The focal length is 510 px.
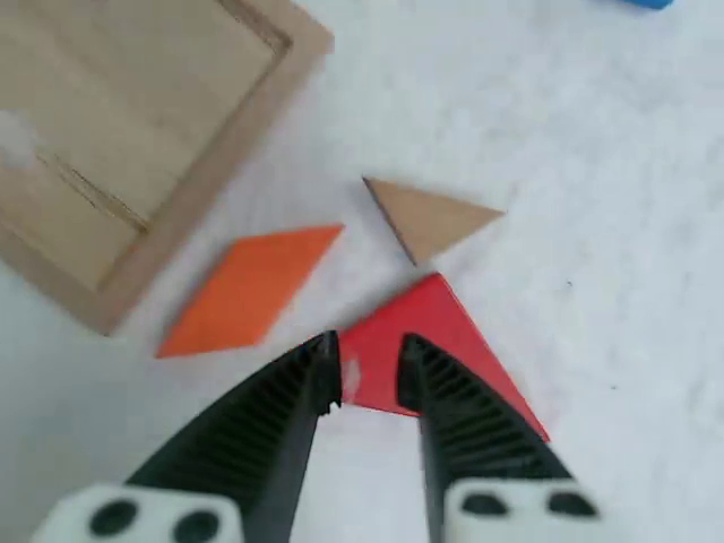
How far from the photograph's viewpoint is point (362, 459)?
18.8 cm

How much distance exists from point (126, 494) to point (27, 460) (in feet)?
0.45

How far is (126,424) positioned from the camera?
183 mm

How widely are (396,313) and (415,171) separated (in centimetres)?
5.2

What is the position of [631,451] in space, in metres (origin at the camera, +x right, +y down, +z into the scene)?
(0.103, 0.070, 0.191)

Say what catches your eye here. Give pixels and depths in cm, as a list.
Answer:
- tan triangle (430, 218): 18.3 cm
- orange parallelogram (251, 289): 18.1 cm
- red triangle (453, 328): 18.3 cm

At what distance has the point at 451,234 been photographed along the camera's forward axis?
18.5 cm

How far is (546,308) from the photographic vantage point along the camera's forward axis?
7.45 inches

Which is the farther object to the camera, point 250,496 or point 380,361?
point 380,361

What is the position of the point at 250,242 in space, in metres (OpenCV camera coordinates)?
(-0.037, -0.008, 0.180)

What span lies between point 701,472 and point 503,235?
11.7 centimetres

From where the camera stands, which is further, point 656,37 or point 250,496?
point 656,37

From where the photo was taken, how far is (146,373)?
18.3 centimetres

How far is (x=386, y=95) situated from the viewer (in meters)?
0.19

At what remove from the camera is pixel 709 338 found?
0.629ft

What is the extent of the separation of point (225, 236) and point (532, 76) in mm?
126

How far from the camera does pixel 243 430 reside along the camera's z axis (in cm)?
9.5
